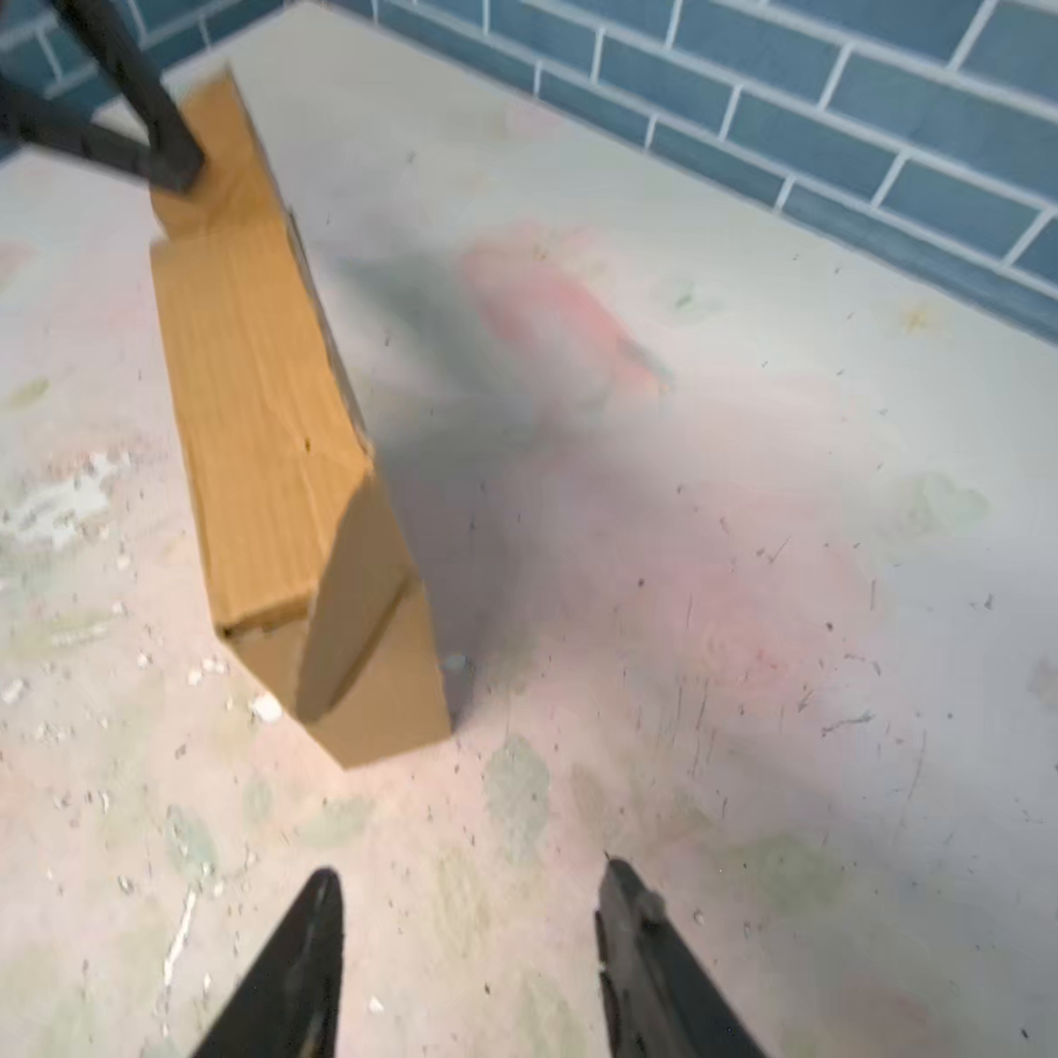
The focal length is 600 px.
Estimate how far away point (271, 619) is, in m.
0.14
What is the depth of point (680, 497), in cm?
34.2
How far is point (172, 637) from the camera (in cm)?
31.2
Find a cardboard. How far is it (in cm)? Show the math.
Location: (297, 435)
Edge pixels: (185, 459), (352, 399)
Size in pixels = sqrt((352 - 185)^2 + (459 - 399)^2) = 177 px
Real size ≈ 4.8 cm
Depth = focal length * real size / size in pixels = 600 * 4.8 / 177 = 16.3 cm
